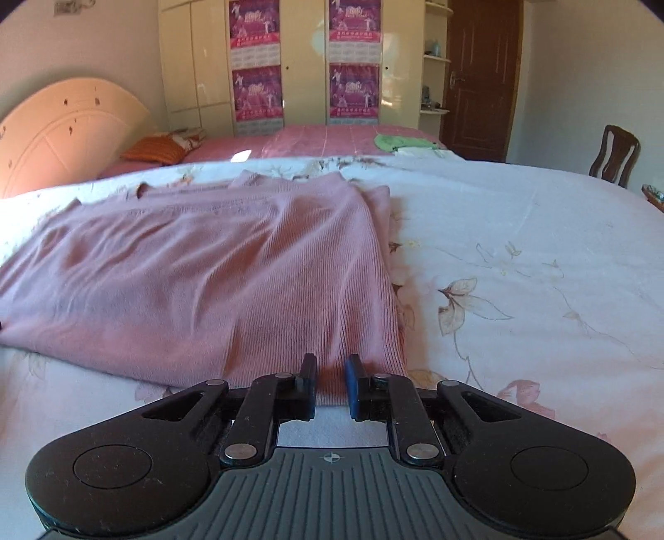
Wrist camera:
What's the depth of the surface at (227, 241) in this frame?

It's 26.2 centimeters away.

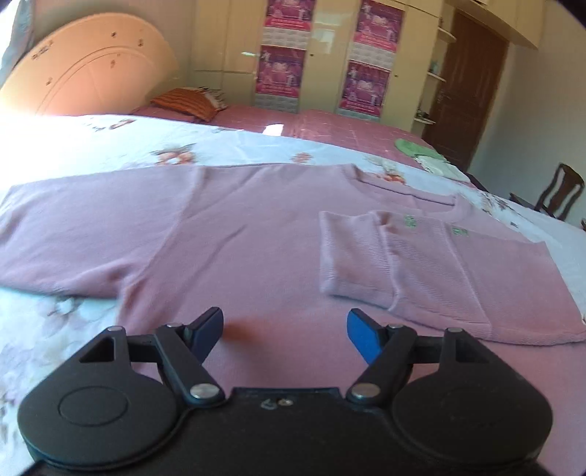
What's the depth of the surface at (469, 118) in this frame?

It's 239.8 centimeters away.

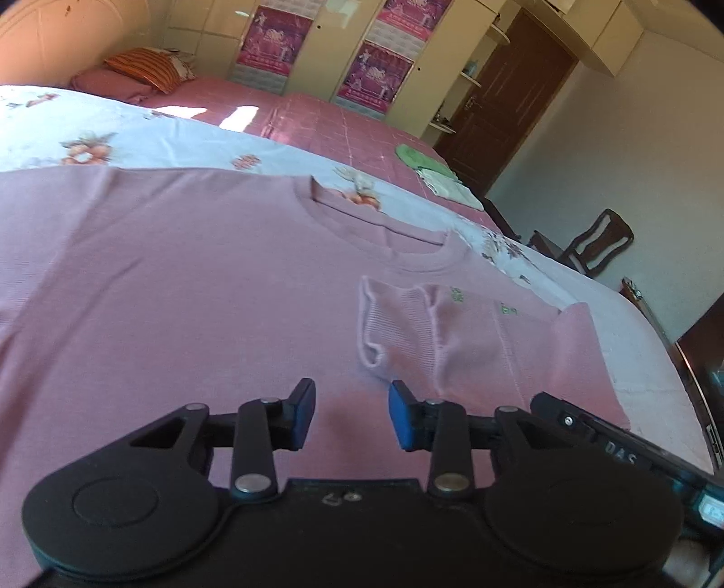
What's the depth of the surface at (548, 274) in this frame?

It's 47.3 centimeters away.

